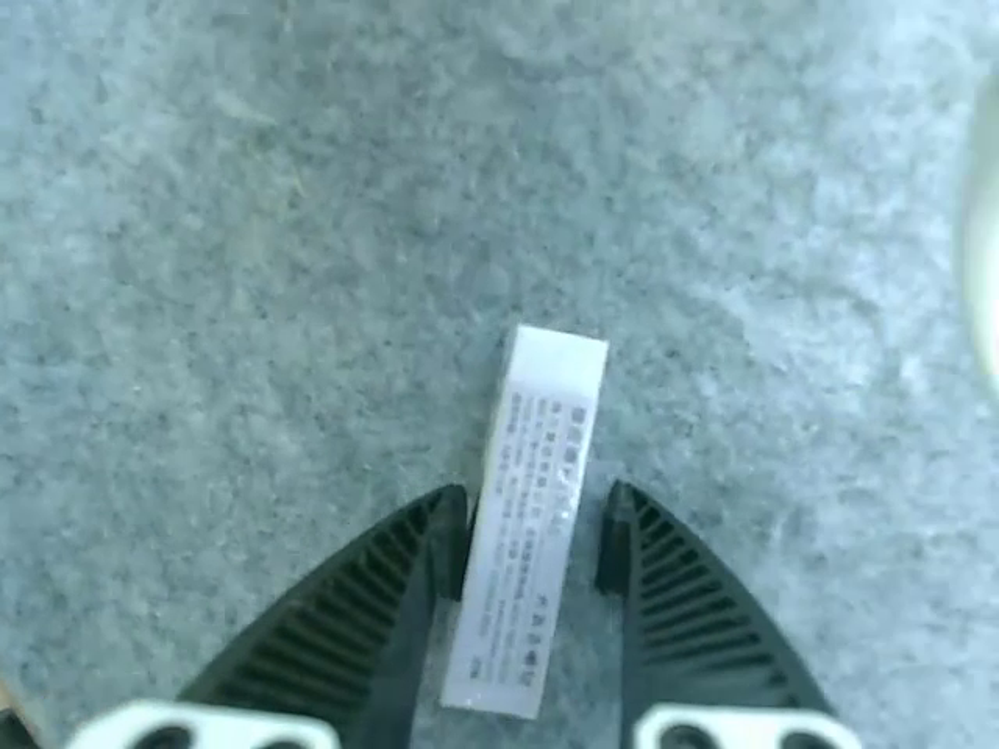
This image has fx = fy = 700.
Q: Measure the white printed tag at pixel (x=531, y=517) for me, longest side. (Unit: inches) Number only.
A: 2.6
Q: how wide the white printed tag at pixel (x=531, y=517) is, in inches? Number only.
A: 0.6
